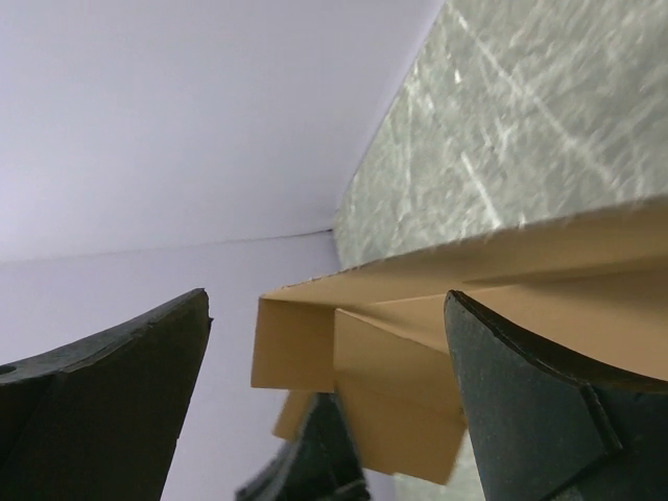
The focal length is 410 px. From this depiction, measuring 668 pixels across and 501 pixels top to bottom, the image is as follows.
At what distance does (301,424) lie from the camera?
0.322 m

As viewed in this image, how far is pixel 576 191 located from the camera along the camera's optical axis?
33.6 cm

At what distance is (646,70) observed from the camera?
278mm

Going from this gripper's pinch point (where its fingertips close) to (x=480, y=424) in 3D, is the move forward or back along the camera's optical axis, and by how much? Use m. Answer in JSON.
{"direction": "back", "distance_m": 0.037}

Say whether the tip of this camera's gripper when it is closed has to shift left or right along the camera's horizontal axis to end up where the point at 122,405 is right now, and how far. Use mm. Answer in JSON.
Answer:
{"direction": "left", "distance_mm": 43}

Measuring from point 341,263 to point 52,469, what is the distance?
816 mm

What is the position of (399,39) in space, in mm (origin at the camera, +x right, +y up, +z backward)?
(75, 274, -534)

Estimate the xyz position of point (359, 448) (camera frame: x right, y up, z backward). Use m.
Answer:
(0.014, -0.160, -0.327)

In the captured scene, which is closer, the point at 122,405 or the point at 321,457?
the point at 122,405

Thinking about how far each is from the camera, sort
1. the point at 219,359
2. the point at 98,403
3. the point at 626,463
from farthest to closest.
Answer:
the point at 219,359 > the point at 98,403 > the point at 626,463

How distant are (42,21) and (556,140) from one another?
1.661ft

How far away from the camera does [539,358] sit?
84 millimetres

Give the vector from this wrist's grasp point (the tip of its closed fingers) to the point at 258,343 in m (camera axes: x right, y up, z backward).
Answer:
(-0.045, -0.040, -0.100)

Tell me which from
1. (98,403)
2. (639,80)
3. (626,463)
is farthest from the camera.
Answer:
(639,80)

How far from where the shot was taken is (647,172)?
0.283 metres

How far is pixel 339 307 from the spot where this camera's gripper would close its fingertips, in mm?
129

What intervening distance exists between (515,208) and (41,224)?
0.740 meters

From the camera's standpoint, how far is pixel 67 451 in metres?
0.072

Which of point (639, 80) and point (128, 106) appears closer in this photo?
point (639, 80)

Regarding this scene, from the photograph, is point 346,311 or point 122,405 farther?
point 346,311

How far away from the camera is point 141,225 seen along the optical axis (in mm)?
772

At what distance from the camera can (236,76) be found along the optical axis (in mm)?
529

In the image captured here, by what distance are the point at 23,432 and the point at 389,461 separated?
31.8cm

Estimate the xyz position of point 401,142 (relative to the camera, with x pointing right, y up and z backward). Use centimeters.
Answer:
(8.7, 15.5, -60.2)

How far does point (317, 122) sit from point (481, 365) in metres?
0.586

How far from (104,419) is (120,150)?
60.2cm

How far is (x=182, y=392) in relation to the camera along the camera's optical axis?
0.122 meters
